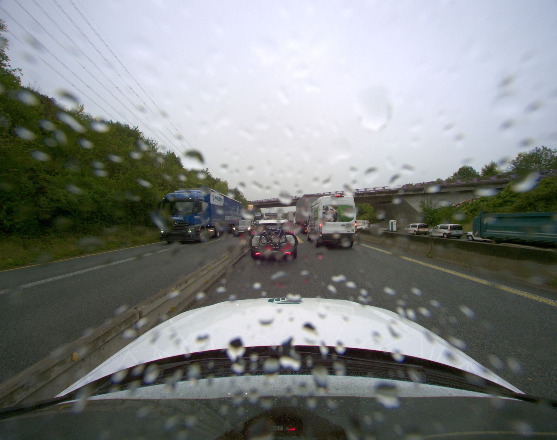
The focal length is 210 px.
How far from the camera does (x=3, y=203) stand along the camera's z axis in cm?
966

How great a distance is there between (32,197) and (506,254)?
20.1 m

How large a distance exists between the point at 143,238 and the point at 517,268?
20.5 meters

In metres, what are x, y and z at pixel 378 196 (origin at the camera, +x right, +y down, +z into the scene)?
(25.31, -5.76, 54.61)

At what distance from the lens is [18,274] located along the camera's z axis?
6.11 meters

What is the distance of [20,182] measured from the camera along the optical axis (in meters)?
10.1

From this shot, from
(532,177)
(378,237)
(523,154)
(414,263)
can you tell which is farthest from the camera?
(523,154)

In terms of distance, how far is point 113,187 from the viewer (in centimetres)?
1676

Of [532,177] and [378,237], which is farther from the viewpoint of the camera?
[532,177]

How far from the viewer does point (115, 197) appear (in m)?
16.6

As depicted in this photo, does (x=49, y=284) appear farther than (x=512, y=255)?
No

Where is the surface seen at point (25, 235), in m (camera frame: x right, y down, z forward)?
(-12.91, 0.84, 10.45)

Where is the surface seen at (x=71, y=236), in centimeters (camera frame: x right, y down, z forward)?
(-1268, 104, 1251)

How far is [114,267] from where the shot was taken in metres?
6.89

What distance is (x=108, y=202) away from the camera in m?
16.2

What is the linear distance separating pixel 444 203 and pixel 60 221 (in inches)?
2110

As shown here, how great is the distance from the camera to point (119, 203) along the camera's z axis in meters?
16.8

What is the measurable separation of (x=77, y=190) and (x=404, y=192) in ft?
171

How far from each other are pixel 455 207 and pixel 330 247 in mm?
42451

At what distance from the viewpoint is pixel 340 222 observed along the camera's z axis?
1047cm

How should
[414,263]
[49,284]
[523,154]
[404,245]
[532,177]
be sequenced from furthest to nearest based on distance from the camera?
1. [523,154]
2. [532,177]
3. [404,245]
4. [414,263]
5. [49,284]

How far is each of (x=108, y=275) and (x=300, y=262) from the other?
5659 mm

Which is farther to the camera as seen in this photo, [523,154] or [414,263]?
[523,154]
